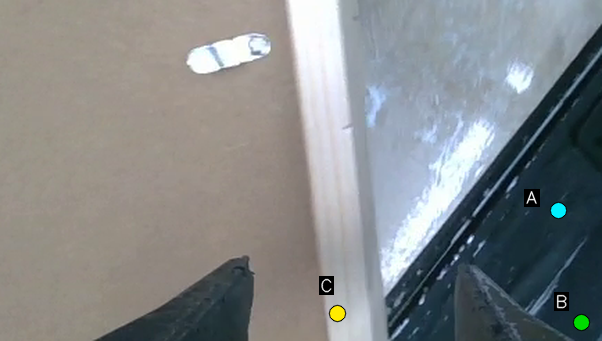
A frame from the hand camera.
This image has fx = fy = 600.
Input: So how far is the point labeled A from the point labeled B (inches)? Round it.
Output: 3
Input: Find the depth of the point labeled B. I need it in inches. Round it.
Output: 14
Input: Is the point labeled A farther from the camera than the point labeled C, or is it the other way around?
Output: point labeled A
